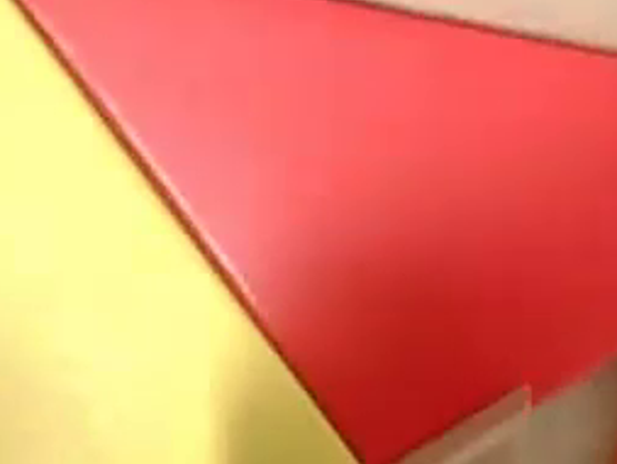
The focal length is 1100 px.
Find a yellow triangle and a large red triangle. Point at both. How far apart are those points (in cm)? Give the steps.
Yellow triangle: pixel (108, 399), depth ≈ 12.3 cm
Large red triangle: pixel (449, 211), depth ≈ 11.4 cm
Offset across the image ≈ 4.3 cm
Depth offset = 12.3 - 11.4 = 0.9 cm
Total distance = sqrt(offset across the image^2 + depth offset^2) = sqrt(4.3^2 + 0.9^2) = 4.4 cm
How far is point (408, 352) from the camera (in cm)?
11.9
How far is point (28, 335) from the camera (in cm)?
12.1
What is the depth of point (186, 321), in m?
0.119
